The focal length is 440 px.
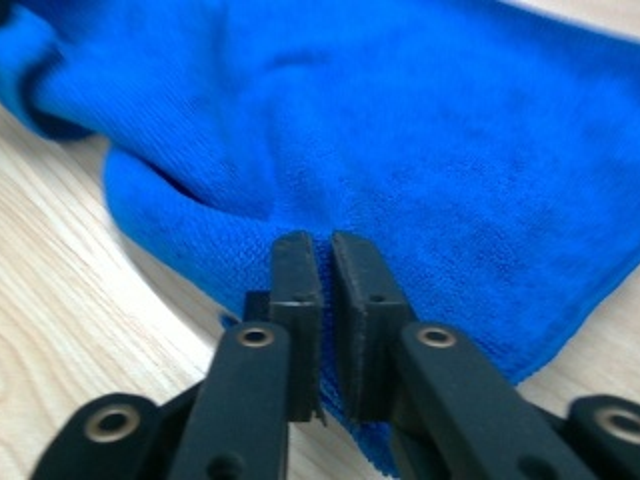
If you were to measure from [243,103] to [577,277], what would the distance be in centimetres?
14.8

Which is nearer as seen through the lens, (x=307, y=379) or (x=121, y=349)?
(x=307, y=379)

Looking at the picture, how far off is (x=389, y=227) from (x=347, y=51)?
0.383 ft

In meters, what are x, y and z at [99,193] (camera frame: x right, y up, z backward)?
(-0.094, 0.020, -0.176)

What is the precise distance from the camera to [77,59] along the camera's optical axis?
0.173 metres

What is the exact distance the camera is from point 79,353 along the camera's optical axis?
0.137 metres

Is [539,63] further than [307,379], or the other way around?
[539,63]

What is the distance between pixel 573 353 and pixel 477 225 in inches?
2.01

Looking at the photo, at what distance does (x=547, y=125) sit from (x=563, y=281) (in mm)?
88

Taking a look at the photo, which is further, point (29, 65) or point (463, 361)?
point (29, 65)

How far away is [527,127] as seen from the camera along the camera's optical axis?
0.651 feet

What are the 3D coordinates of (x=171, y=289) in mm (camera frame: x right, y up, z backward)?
(-54, -18, -152)

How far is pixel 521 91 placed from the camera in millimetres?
213

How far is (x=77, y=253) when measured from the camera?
0.159 metres

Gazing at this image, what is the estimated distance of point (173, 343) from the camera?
5.54 inches

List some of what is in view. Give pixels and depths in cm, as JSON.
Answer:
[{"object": "cloth", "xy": [417, 129], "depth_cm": 19.5}]

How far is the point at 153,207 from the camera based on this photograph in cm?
13.2

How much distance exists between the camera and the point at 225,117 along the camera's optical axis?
182 mm
